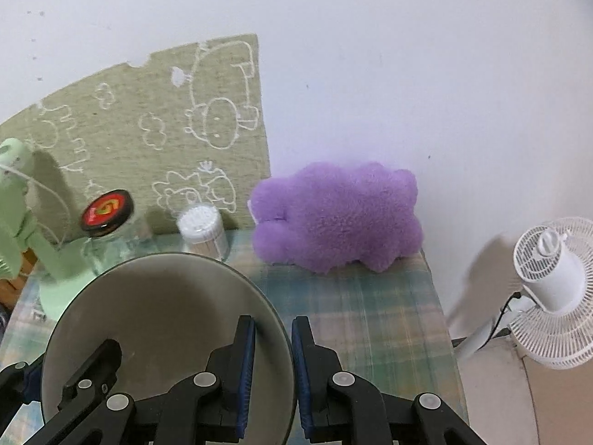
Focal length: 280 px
the purple plush cushion at [333, 219] depth value (mm):
312
width across the purple plush cushion at [333, 219] (mm):
128
